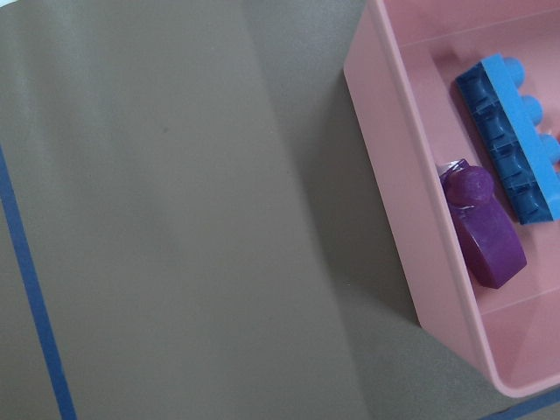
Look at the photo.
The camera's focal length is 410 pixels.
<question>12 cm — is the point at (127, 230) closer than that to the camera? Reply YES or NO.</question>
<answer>NO</answer>
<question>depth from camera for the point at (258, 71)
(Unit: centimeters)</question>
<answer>Maybe 31.5 cm.</answer>
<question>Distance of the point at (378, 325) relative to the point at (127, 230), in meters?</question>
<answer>roughly 0.201 m</answer>
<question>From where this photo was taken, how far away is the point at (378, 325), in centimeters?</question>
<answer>I'd say 31.0 cm.</answer>
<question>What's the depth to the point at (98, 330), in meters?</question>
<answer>Roughly 0.291 m.</answer>
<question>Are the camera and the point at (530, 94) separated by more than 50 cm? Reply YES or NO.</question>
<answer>NO</answer>
